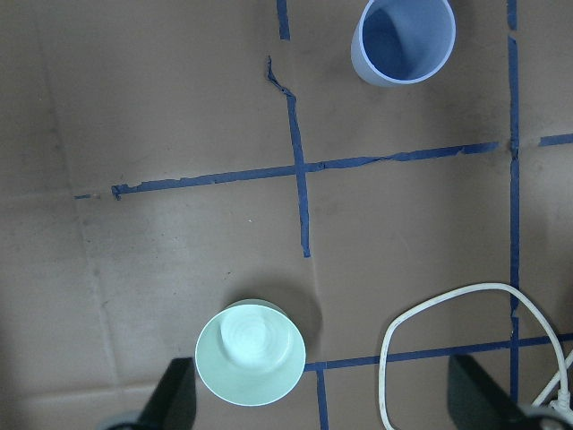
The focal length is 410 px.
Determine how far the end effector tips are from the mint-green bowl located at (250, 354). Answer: 0.354 m
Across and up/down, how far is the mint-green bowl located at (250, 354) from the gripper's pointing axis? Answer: left: 0.059 m, down: 0.138 m
